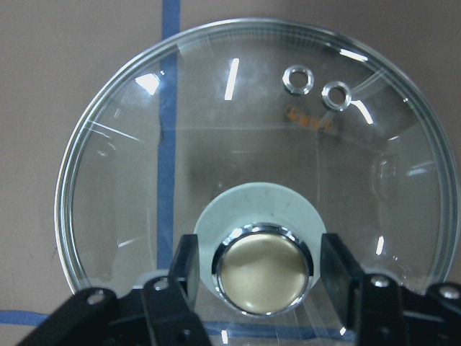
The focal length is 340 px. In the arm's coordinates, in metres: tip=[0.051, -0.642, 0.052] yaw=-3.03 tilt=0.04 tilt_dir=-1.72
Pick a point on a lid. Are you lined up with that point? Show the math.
Lid: at (233, 104)
Spot straight below the gripper: (260, 253)
Error right in the image ≈ -0.013 m
Error up in the image ≈ 0.071 m
Image right, in the arm's axes = (cos(yaw), sin(yaw)) = (cos(-3.03), sin(-3.03)) = (-0.994, -0.111)
Image up, in the arm's axes = (-sin(yaw), cos(yaw)) = (0.111, -0.994)
Move = error right · image right + error up · image up = -0.013 · (-0.994, -0.111) + 0.071 · (0.111, -0.994) = (0.021, -0.069) m
Goal = tip + move = (0.051, -0.642) + (0.021, -0.069) = (0.072, -0.711) m
Distance to move = √(0.021² + (-0.069)²) = 0.072 m
Lined up (within 0.02 m)? 0.072 ≥ 0.02, so no
